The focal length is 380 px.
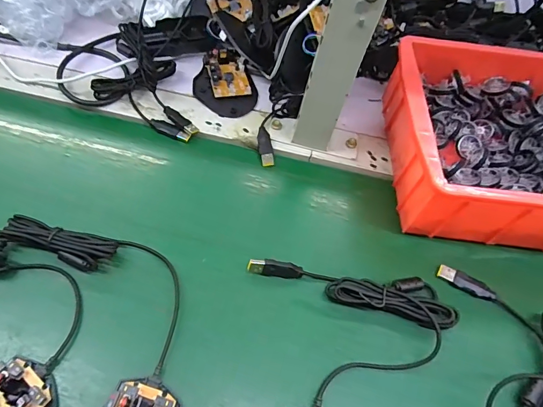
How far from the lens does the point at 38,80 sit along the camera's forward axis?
1.351 feet

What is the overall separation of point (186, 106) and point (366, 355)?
1.016ft

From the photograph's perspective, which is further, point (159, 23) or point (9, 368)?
point (159, 23)

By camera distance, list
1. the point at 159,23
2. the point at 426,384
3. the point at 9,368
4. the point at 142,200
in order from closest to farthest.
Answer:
the point at 9,368
the point at 426,384
the point at 142,200
the point at 159,23

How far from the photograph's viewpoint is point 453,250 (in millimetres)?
375

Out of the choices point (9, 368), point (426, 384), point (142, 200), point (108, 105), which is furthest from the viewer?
point (108, 105)

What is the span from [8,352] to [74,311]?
53 mm

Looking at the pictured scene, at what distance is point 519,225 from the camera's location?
1.180 feet

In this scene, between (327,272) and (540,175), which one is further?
(540,175)

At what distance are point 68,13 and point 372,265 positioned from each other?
0.463m

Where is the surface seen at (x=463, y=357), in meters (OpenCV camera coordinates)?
(0.155, 0.126, 0.331)

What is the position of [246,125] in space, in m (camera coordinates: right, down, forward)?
(-0.030, -0.088, 0.425)

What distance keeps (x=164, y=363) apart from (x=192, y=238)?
0.111 m

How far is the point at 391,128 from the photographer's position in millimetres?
433

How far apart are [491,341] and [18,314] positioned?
1.272 ft

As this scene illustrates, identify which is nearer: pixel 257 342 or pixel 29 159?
pixel 257 342

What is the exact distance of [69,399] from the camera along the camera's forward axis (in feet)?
0.871

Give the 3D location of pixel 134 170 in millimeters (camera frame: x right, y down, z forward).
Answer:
(-140, -34, 376)

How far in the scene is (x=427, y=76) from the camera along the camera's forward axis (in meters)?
0.436

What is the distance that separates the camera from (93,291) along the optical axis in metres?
0.305

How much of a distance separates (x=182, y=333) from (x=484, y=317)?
256mm

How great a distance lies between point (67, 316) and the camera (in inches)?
11.45

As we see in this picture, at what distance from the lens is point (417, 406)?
304mm
